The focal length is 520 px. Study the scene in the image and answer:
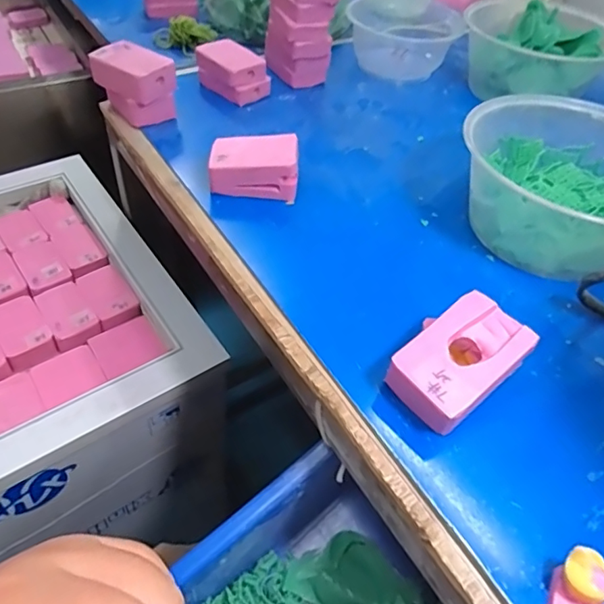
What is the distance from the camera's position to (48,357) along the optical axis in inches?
20.15

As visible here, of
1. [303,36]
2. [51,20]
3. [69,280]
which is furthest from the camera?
[51,20]

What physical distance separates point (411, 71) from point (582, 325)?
0.379 m

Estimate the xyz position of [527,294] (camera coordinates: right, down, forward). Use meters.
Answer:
(0.161, -0.006, 0.377)

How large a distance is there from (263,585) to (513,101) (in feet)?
1.356

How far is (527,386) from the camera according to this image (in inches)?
12.72

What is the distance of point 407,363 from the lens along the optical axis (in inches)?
11.50

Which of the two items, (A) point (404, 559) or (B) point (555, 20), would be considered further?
(B) point (555, 20)

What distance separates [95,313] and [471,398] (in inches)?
15.93

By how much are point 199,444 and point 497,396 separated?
37.6 cm

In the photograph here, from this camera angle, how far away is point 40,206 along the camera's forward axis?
25.45 inches

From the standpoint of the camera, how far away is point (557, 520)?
0.893 feet

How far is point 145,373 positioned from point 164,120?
0.243 metres

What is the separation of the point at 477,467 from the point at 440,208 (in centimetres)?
22.3

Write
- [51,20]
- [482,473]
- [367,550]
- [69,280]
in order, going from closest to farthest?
[482,473], [367,550], [69,280], [51,20]

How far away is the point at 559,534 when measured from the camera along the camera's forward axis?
26.7 cm

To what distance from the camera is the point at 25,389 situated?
19.16 inches

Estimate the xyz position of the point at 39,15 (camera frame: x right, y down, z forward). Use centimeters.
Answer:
(-49.8, -54.2, 91.9)

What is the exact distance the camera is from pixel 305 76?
55.0cm

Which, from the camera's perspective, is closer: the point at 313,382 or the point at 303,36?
the point at 313,382

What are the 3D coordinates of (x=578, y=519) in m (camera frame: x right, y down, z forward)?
(0.138, 0.108, 0.274)

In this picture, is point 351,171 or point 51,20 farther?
point 51,20

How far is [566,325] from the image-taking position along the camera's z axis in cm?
36.0
